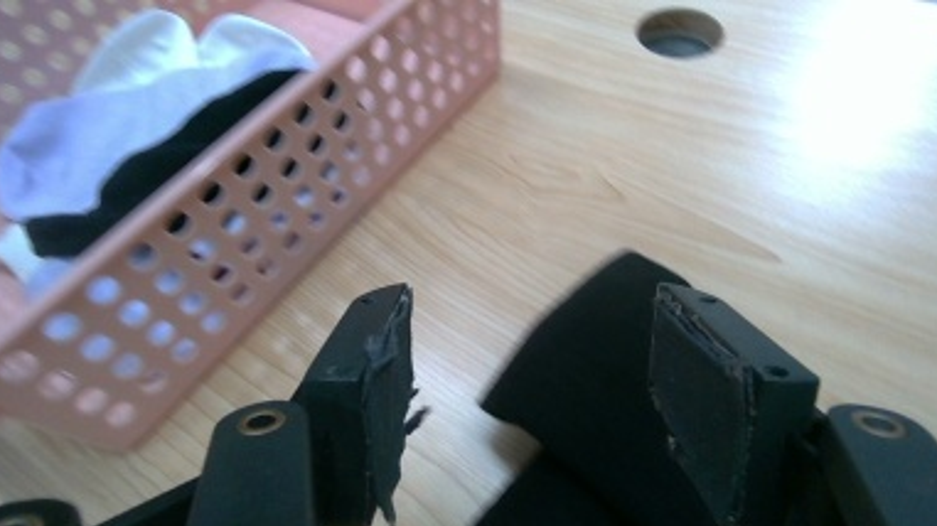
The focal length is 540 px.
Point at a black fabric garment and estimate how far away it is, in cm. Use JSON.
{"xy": [65, 234], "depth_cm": 23.6}
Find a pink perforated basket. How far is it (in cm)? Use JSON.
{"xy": [87, 360], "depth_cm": 17.2}
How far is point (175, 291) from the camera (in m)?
0.188
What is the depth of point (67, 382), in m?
0.173
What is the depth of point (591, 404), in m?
0.196
